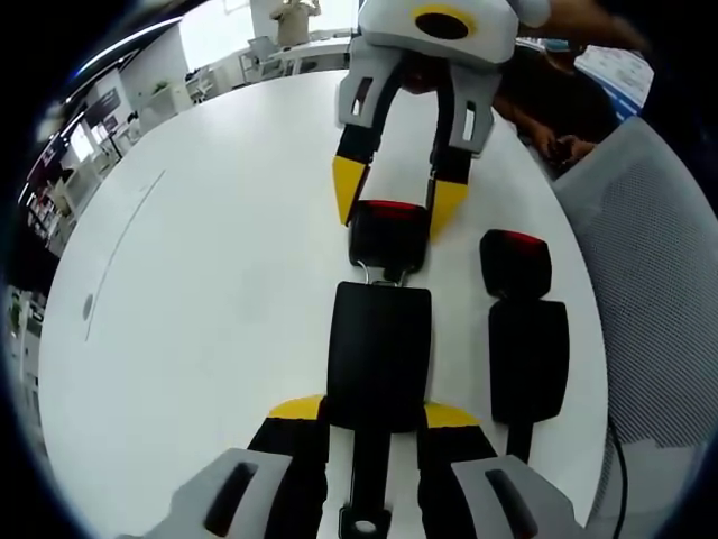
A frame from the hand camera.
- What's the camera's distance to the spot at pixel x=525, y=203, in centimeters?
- Around 19.6 centimeters
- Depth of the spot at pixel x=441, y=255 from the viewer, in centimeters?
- Around 16.5 centimeters
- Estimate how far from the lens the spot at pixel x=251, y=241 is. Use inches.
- Around 6.7 inches
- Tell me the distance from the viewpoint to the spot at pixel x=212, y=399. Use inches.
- Around 4.7 inches
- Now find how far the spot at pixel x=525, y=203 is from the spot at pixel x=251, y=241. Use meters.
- Around 0.261 meters
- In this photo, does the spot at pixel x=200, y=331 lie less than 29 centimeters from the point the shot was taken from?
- Yes
